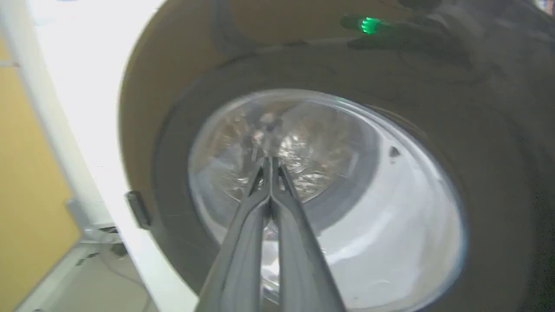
Q1. How far from point x=56, y=263 is point x=75, y=264 in inches? Tell me briefly.
A1. Around 3.6 in, point to point.

Q2. What depth would a depth sensor at the camera report for point x=62, y=253 in inches? Tell me briefly.
A2. Point x=62, y=253 sits about 29.5 in away.

Q3. Estimate how far from the lens point x=80, y=292 is. Answer in inches. Tell me briefly.
A3. Roughly 28.0 in from the viewpoint.

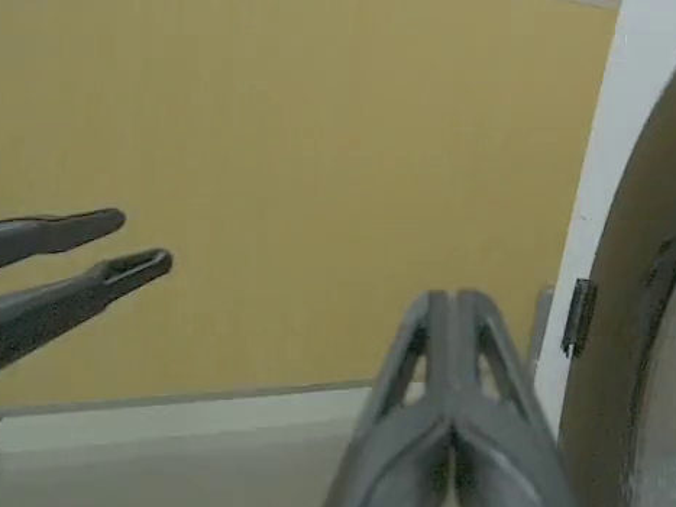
Q4. How far from point x=274, y=380 is point x=381, y=326 in inches? Tell me briefly.
A4. Around 8.2 in, point to point.

Q5. What depth would a depth sensor at the camera report for point x=404, y=128 in inches? Tell me briefly.
A5. Point x=404, y=128 sits about 46.0 in away.

Q6. Estimate how far from the lens point x=381, y=326 is. Answer in inches. Tell me briefly.
A6. Roughly 50.3 in from the viewpoint.

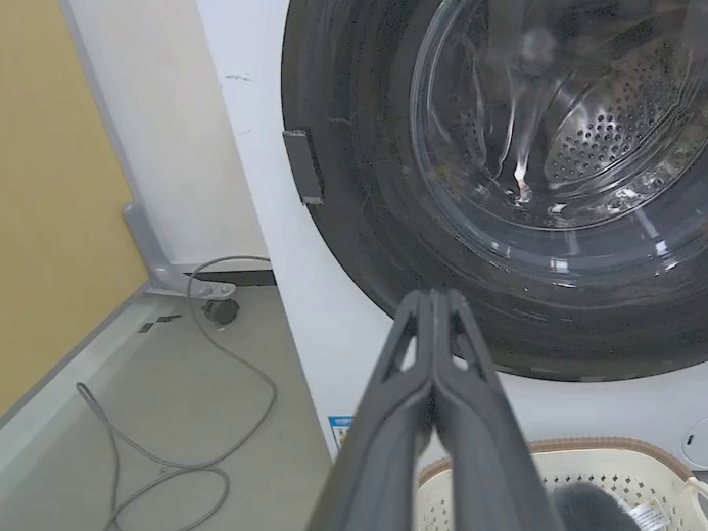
Q7. How far from point x=305, y=289 is point x=227, y=369 in inches? Tell me briefly.
A7. Around 21.4 in, point to point.

Q8. What depth would a depth sensor at the camera report for point x=227, y=369 in inches? Tell me briefly.
A8. Point x=227, y=369 sits about 39.8 in away.

Q9. Estimate how far from the lens point x=436, y=266 is. Answer in inches. Tell me briefly.
A9. Roughly 18.2 in from the viewpoint.

